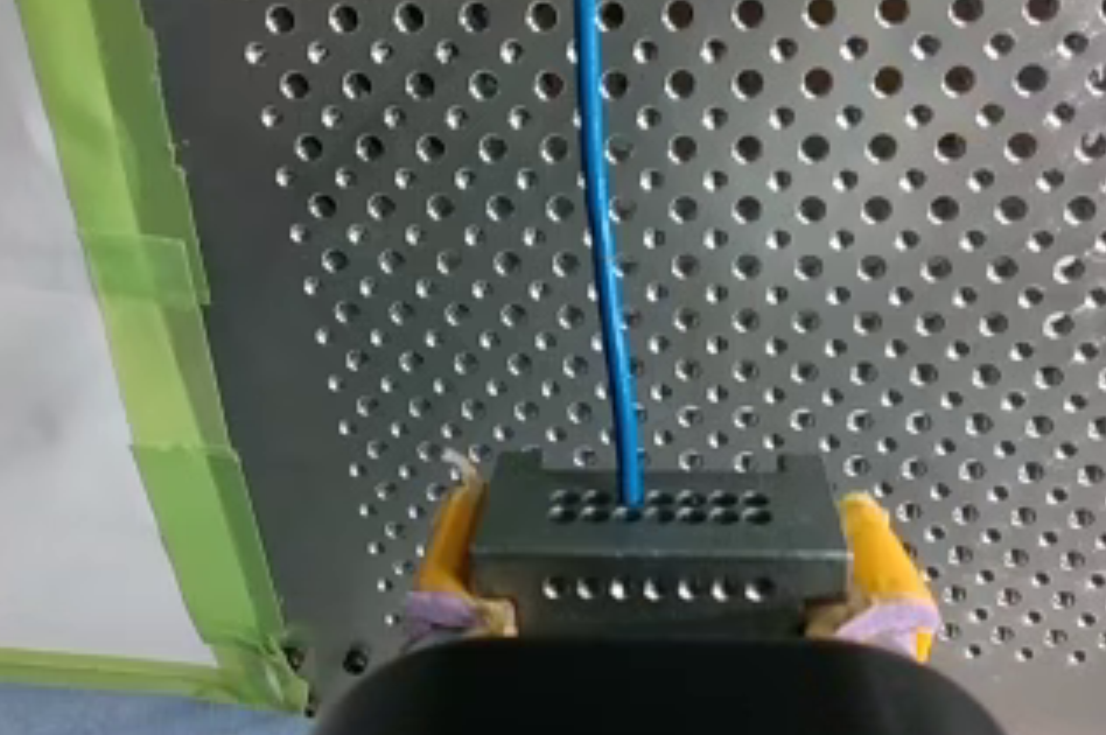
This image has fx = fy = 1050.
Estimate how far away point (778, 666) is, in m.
0.079
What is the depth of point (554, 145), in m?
0.332
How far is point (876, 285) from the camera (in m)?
0.342
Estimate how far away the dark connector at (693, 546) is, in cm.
11.3
